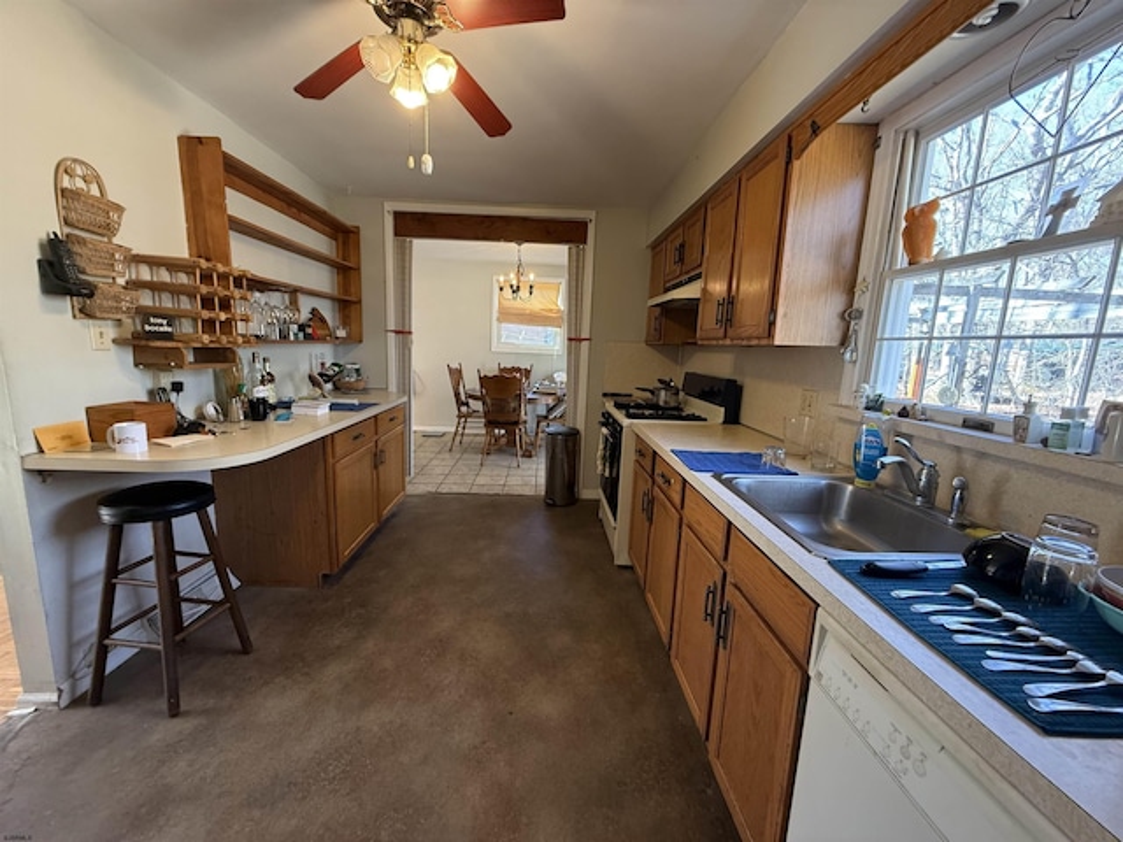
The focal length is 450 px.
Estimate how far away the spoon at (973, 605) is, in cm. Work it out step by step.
Opposite edges: (909, 606), (1004, 609)
Physical span across the line of sight ≈ 16.6 cm
Span in pixels = √((1004 - 909)² + (609 - 606)²) = 95 px
Depth = focal length × physical span / span in pixels = 450 × 16.6 / 95 = 78.6 cm
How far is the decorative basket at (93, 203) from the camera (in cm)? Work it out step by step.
Opposite edges: (84, 160), (84, 234)
Physical span across the line of sight ≈ 26.4 cm
Span in pixels = 234 - 160 = 74 px
Depth = focal length × physical span / span in pixels = 450 × 26.4 / 74 = 160.5 cm
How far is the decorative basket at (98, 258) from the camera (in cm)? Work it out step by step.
Opposite edges: (65, 240), (131, 253)
Physical span across the line of sight ≈ 24.4 cm
Span in pixels = √((131 - 65)² + (253 - 240)²) = 67 px
Depth = focal length × physical span / span in pixels = 450 × 24.4 / 67 = 163.9 cm
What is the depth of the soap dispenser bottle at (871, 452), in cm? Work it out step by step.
Opposite edges: (869, 418), (869, 486)
Physical span across the line of sight ≈ 21.6 cm
Span in pixels = 486 - 418 = 68 px
Depth = focal length × physical span / span in pixels = 450 × 21.6 / 68 = 142.9 cm
